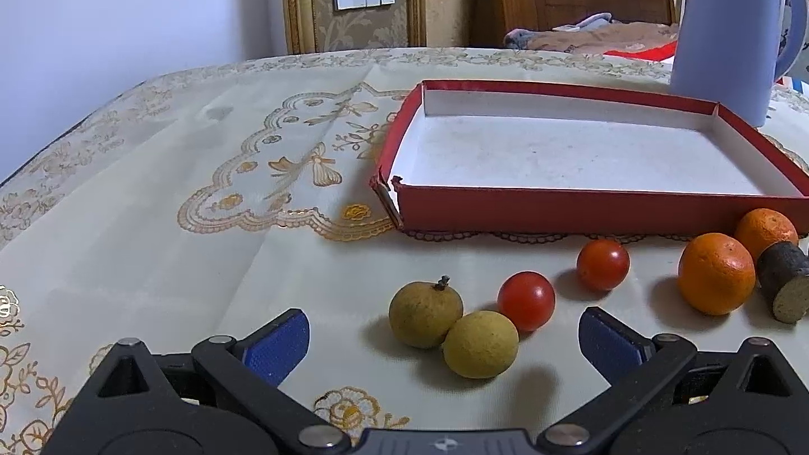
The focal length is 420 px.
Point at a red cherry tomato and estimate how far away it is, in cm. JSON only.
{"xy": [526, 302], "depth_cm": 17.0}
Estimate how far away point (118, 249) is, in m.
0.22
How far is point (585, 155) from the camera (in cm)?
32.2
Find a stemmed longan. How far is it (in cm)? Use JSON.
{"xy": [425, 314], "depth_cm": 16.2}
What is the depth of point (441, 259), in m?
0.22
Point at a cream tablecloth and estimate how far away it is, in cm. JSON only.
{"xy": [197, 187], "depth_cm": 28.4}
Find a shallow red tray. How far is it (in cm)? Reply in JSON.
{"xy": [612, 206], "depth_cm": 22.3}
